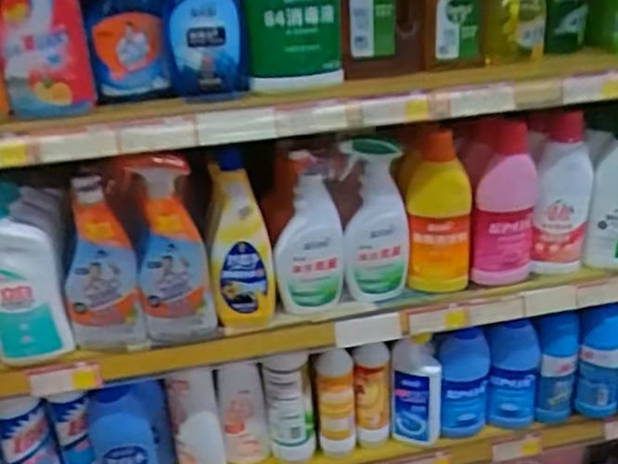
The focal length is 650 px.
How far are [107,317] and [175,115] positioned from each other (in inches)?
11.57

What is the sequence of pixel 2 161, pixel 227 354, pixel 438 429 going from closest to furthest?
pixel 2 161, pixel 227 354, pixel 438 429

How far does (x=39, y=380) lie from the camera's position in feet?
2.884

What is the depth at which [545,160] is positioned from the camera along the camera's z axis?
3.051ft

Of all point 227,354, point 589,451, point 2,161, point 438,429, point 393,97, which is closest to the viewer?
point 2,161

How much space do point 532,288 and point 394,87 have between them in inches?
16.28

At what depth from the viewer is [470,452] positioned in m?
1.121

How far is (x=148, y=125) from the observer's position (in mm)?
757

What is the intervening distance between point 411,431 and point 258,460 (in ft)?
0.867

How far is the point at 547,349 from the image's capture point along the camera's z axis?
1075mm

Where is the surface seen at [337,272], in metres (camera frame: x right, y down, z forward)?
(0.041, 0.058, 0.934)

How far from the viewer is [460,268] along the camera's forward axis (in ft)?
3.175

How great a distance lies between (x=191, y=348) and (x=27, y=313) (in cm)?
21.8

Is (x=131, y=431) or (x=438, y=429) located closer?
(x=131, y=431)

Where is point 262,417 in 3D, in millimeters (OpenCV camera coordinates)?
(-76, 302, 1055)

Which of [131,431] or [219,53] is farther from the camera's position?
[131,431]

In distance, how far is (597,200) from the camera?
0.956 m

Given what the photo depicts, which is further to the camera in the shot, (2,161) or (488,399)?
(488,399)

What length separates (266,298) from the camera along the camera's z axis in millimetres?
912

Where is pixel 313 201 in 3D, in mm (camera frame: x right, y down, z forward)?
(6, -42, 892)

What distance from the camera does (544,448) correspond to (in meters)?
1.146

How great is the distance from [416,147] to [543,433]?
601mm

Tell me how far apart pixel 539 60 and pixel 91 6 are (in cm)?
56.0
